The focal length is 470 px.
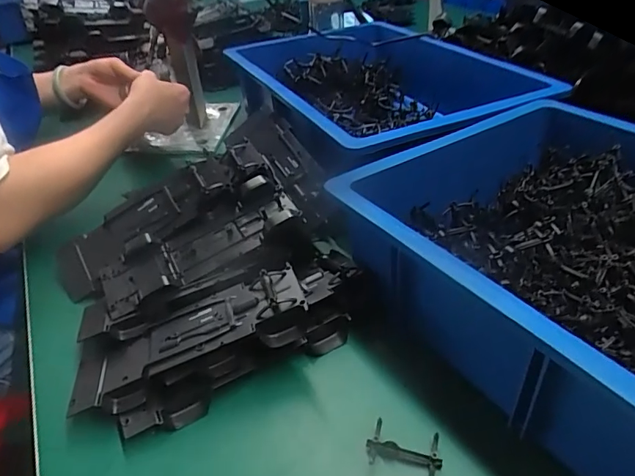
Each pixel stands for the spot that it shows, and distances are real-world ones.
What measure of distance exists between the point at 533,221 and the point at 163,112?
49.7 cm

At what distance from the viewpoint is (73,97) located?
2.650ft

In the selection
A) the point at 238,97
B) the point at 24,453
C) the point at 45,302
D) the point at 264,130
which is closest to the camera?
the point at 45,302

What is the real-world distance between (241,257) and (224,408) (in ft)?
0.45

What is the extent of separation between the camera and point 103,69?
77.4 cm

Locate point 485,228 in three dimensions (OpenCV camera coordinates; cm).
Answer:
(17.4, -1.0, 49.2)

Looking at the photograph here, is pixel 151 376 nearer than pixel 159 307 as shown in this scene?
Yes

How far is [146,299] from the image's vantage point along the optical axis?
0.42 m

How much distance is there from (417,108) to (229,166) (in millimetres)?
410

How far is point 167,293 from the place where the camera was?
0.42 meters

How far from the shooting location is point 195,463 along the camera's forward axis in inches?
13.18

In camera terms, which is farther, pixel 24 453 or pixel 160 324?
pixel 24 453

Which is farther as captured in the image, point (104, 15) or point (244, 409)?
point (104, 15)

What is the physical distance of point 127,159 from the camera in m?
0.75

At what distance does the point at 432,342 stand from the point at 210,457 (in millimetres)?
189

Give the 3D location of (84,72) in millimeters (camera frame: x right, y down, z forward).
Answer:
(-385, -273, 783)

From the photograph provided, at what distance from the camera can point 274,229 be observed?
442mm

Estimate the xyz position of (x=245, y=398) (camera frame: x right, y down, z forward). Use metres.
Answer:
(-0.057, 0.126, 0.371)

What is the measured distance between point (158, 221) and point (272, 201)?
11.9 cm

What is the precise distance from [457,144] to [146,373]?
1.167ft

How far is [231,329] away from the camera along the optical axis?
1.218 ft

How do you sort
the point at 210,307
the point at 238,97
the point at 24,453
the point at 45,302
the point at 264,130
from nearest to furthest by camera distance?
the point at 210,307 < the point at 45,302 < the point at 264,130 < the point at 24,453 < the point at 238,97

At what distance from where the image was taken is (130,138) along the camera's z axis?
60.3 cm
